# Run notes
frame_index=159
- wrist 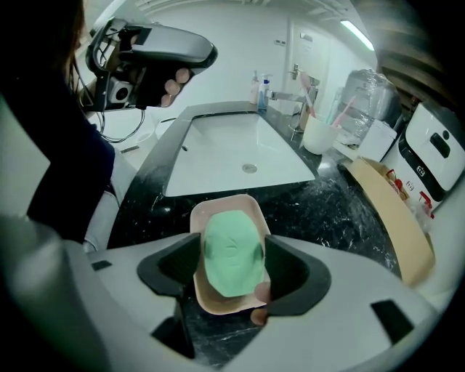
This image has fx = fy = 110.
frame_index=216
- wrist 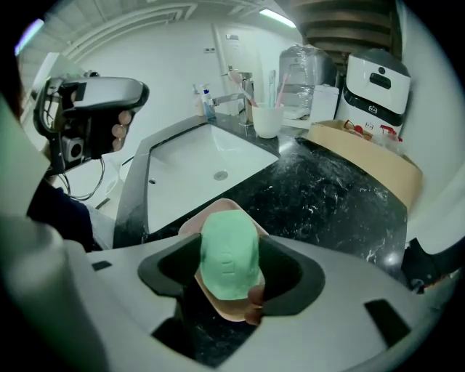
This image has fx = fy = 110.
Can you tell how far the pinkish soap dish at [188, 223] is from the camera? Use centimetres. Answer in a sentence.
From the lens, the pinkish soap dish at [188, 223] is about 13.1 cm away.
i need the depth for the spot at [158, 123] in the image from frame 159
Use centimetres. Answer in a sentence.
The camera's distance to the spot at [158, 123] in the image from frame 159 comes out to 156.7 cm.
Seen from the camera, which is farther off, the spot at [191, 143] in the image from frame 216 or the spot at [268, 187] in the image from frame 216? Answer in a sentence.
Between the spot at [268, 187] in the image from frame 216 and the spot at [191, 143] in the image from frame 216, the one that lies farther from the camera is the spot at [191, 143] in the image from frame 216.
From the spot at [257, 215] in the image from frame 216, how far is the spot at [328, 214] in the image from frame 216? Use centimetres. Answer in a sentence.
The Euclidean distance from the spot at [257, 215] in the image from frame 216 to the spot at [328, 214] in the image from frame 216 measures 9.9 cm.
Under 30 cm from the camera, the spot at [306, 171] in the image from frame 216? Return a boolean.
true
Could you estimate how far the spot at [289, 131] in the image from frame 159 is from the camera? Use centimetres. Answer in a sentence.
The z-distance from the camera to the spot at [289, 131] in the image from frame 159 is 31.0 cm.
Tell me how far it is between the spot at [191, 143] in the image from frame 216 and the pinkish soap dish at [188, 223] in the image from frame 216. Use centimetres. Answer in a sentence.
Going straight from the spot at [191, 143] in the image from frame 216 to the pinkish soap dish at [188, 223] in the image from frame 216 covers 43.9 cm.
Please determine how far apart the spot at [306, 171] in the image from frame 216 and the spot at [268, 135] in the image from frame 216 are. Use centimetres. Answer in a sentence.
The real-world distance between the spot at [306, 171] in the image from frame 216 and the spot at [268, 135] in the image from frame 216 is approximately 14.2 cm.
